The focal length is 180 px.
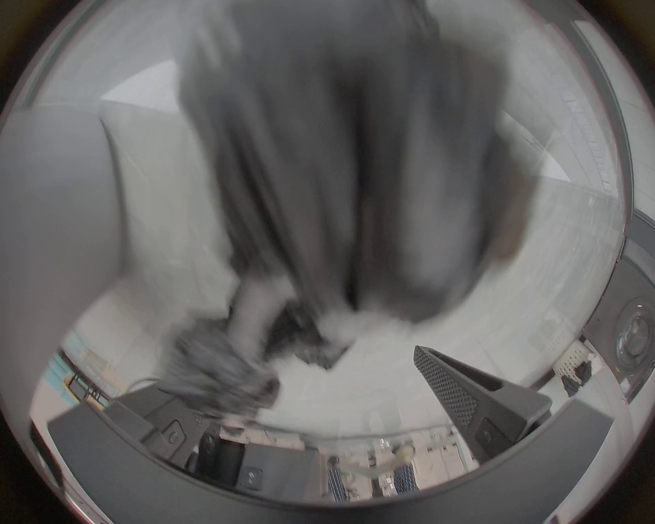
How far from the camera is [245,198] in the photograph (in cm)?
8.8

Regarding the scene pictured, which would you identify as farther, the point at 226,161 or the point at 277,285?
the point at 277,285

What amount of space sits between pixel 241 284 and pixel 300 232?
2.25 inches

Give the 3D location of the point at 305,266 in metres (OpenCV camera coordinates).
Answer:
(-0.013, 0.002, 0.106)

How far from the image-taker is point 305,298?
117 mm

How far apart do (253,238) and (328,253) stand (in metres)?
0.045

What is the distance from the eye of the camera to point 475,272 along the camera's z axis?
4.59 inches

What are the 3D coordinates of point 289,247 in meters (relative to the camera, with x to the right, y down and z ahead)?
(-0.022, -0.009, 0.101)

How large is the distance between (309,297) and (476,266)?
5.15 inches

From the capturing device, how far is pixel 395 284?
0.117m

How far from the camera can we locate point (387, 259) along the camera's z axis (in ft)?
0.352

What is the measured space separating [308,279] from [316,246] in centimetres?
2.2

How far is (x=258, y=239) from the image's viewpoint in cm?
9.9

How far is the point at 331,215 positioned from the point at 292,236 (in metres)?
0.025

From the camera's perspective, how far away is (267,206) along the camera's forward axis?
0.091 metres

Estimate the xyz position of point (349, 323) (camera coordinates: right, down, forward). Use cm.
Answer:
(1.8, 4.7, 13.4)

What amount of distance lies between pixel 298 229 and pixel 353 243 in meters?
0.033

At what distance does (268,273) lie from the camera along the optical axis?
108 mm

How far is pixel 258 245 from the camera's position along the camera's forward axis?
0.101m
